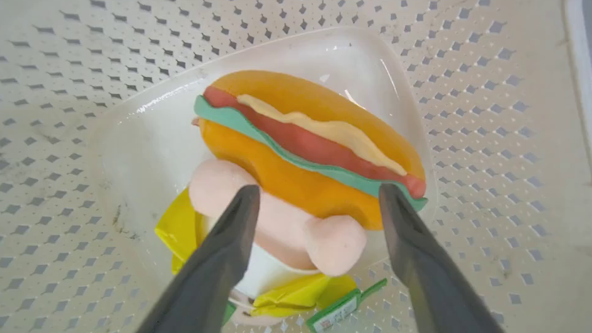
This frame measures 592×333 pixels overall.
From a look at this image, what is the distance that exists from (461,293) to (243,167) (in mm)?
132

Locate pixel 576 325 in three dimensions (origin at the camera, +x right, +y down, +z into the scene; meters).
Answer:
(0.116, 0.066, 0.108)

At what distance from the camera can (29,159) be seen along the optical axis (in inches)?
7.81

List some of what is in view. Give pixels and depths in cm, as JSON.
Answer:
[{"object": "plush toy", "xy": [311, 146], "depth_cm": 15.6}, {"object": "green tag", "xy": [343, 308], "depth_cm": 19.8}]

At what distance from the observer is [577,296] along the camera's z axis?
111mm

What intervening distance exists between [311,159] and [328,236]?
1.58 inches

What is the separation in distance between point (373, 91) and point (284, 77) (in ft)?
0.272

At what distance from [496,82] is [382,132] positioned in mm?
63

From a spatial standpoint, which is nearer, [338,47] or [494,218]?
[494,218]

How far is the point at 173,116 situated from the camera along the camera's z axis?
0.820ft

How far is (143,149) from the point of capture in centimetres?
25.6

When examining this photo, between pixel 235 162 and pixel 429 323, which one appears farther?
pixel 235 162

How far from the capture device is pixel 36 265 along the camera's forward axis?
191mm

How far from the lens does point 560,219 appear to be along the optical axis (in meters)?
0.121

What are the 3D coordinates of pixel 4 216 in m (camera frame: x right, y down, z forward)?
(-0.166, 0.029, 0.179)

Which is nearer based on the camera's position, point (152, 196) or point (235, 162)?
point (235, 162)

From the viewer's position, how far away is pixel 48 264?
19.8 cm

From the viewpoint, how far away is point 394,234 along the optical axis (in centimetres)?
8.1
